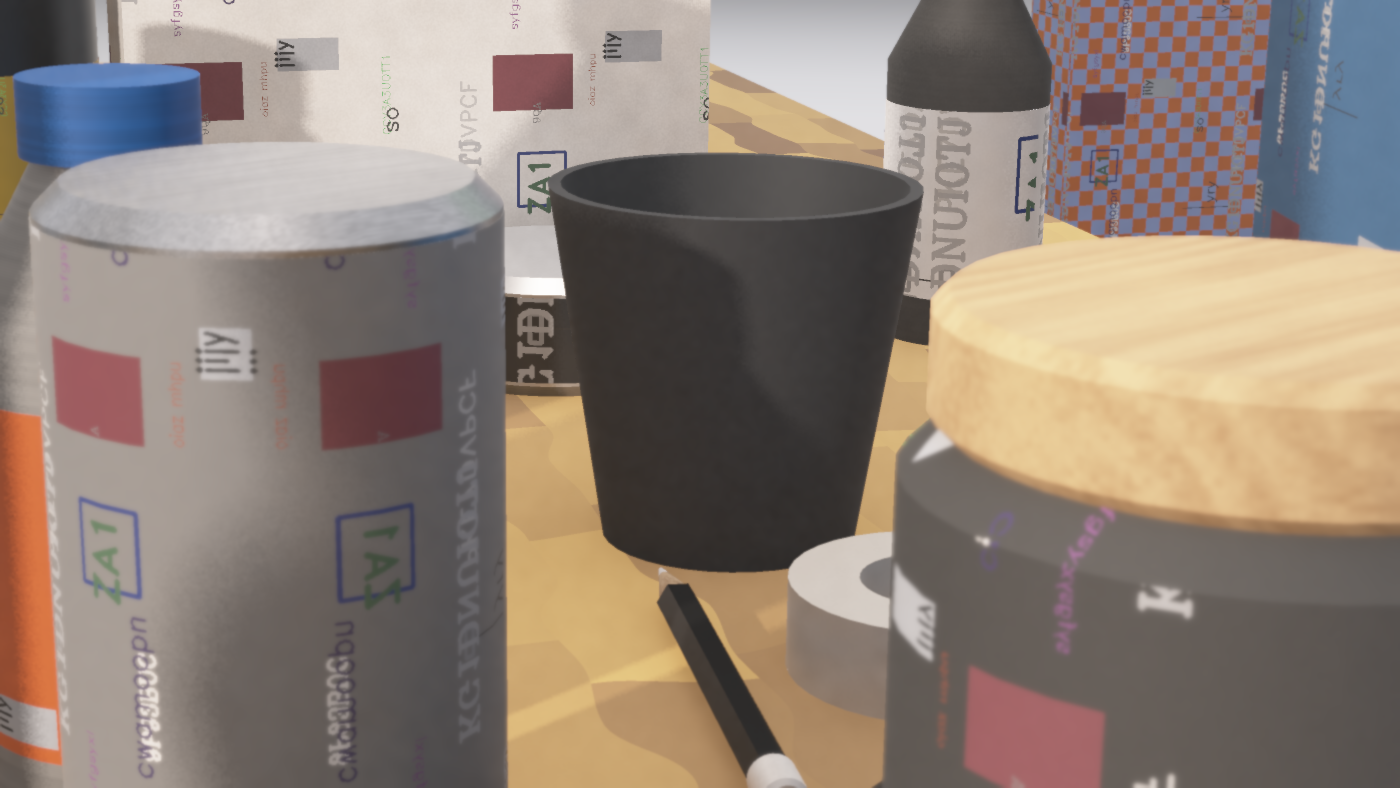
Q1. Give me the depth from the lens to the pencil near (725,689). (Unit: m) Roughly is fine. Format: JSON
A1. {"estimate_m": 0.44}

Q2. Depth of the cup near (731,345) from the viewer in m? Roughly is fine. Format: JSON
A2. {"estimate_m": 0.51}

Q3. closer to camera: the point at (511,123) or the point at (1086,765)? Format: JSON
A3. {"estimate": "point at (1086,765)"}

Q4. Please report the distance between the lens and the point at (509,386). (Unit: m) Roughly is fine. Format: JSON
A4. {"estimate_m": 0.67}

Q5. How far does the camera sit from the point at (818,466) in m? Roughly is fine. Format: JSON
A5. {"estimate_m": 0.53}

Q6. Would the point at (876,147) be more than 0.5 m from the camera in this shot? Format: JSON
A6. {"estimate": true}

